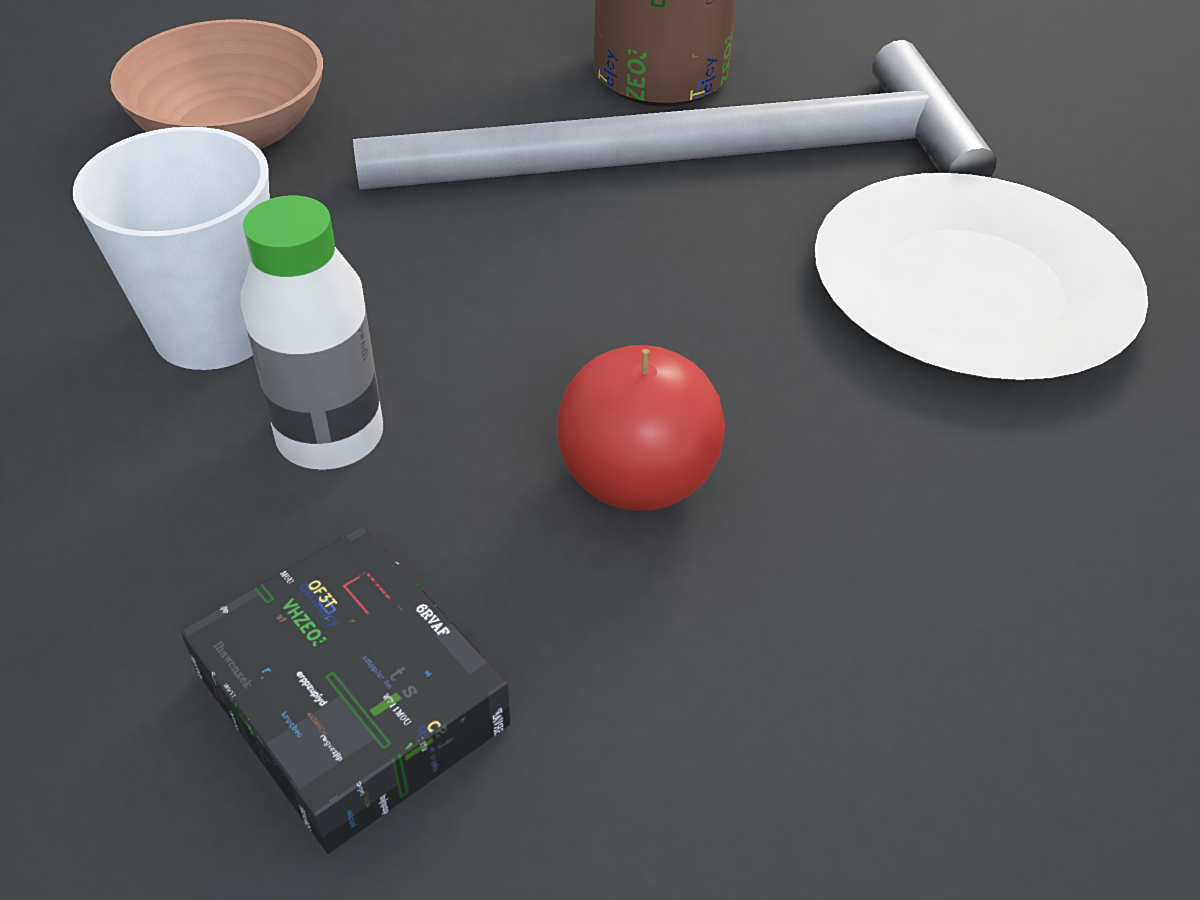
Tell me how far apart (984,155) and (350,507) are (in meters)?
0.367

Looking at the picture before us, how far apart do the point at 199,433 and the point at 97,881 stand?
0.189 m

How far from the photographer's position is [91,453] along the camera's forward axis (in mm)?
483

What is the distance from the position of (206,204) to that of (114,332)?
71 millimetres

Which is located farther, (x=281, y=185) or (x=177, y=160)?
(x=281, y=185)

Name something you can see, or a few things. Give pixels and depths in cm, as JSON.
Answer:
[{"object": "hammer", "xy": [694, 134], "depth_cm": 61.7}, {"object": "cup", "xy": [183, 263], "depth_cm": 46.6}]

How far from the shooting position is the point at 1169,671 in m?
0.425

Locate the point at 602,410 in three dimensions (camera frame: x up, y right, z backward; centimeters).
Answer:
(1.4, 0.1, -43.2)

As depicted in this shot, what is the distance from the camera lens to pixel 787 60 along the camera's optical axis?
2.330ft

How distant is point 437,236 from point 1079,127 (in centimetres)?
36.5

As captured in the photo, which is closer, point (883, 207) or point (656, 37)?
point (883, 207)

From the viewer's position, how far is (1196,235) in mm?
602

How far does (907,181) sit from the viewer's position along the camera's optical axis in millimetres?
603

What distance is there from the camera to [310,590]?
0.406 metres

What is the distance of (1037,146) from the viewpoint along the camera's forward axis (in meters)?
0.654

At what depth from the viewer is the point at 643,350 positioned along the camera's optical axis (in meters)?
0.431

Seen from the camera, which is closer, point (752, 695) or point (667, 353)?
point (752, 695)

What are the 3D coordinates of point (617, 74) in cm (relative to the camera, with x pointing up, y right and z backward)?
(20.8, 1.0, -66.2)
